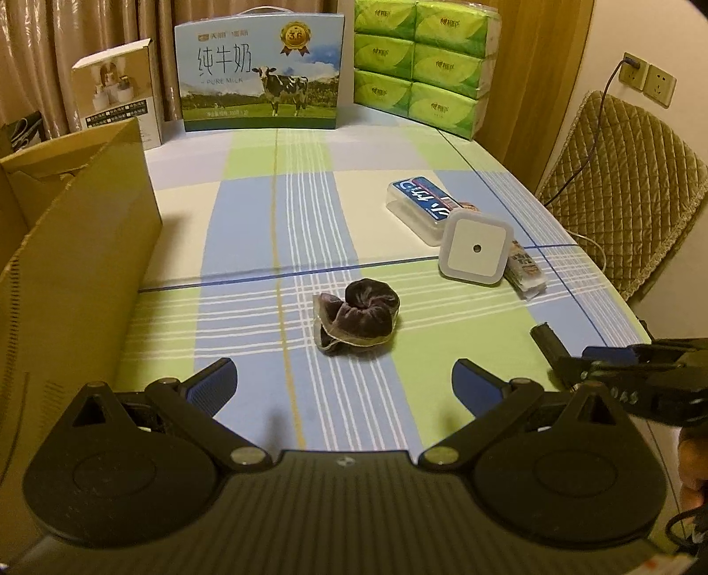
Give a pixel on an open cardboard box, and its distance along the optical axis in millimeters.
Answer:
[75,247], 155 millimeters

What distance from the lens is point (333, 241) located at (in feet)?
1.066

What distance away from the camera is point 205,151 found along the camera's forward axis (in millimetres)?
446

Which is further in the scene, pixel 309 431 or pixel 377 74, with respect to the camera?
pixel 377 74

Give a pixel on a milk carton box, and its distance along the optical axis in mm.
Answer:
(261, 73), 440 mm

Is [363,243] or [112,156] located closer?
[112,156]

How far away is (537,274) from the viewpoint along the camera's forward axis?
0.290 m

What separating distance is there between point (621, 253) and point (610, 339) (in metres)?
0.522

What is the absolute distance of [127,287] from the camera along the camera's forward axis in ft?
0.770

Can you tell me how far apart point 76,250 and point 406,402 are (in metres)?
0.243

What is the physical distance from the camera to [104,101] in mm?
353

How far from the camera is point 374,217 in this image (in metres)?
0.358

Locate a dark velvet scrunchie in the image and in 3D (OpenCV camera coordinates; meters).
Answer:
(356, 316), at (0.007, 0.023, 0.218)

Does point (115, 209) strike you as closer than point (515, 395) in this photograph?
No

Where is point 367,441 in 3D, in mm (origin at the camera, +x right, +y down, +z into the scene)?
(15, 103, 195)

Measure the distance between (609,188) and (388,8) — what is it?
65.4 cm

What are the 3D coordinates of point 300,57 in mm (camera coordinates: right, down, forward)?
(-69, -347, 424)

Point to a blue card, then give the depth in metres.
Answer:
[421,205], 0.326 metres

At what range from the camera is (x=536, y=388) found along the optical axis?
0.276ft

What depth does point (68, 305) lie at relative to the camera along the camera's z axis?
0.147 metres

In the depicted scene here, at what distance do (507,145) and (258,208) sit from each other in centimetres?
74.9

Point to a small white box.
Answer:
[117,92]
